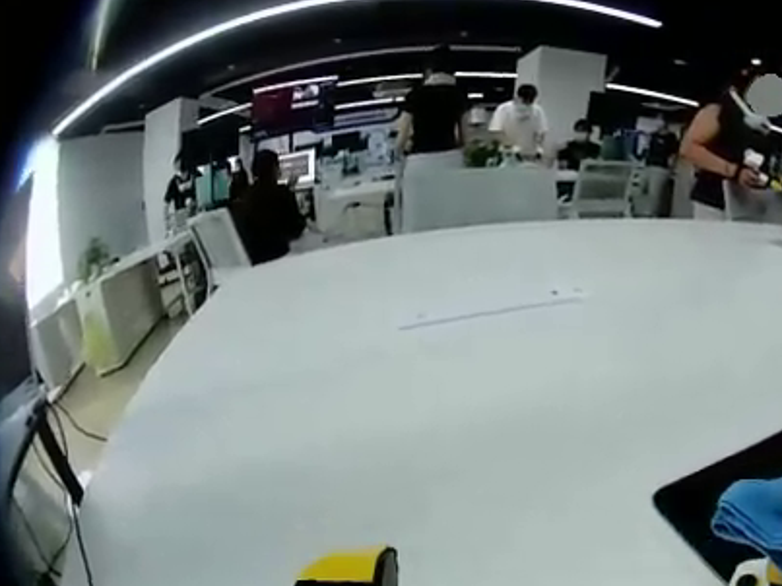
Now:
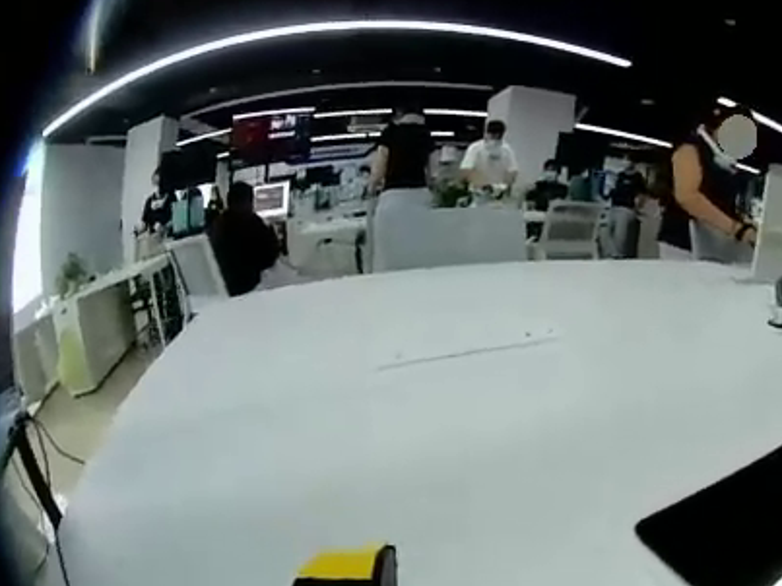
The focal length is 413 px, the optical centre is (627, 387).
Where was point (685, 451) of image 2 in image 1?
[710, 418]
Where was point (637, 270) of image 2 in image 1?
[668, 230]
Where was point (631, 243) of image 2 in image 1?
[665, 202]
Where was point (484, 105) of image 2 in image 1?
[513, 67]
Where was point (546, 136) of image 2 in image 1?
[577, 96]
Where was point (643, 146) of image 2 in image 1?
[676, 106]
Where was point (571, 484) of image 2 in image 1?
[590, 449]
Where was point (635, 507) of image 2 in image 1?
[654, 476]
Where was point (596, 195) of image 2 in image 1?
[629, 154]
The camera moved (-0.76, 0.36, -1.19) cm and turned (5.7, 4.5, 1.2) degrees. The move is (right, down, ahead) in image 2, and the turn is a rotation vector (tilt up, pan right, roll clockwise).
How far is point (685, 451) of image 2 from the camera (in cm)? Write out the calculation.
Match in image 1: (710, 418)
Lens distortion: small
Without the rotation = (710, 418) rotated by (-5.7, -4.5, -1.2) degrees = (679, 458)
Parallax in y = 458 − 451 = 7 px, too small to triangulate
Depth by eye ≈ 39.5 cm
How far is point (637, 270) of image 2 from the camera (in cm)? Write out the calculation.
Match in image 1: (668, 230)
Lens distortion: too large to triangulate
Depth by eye ≈ 126.3 cm
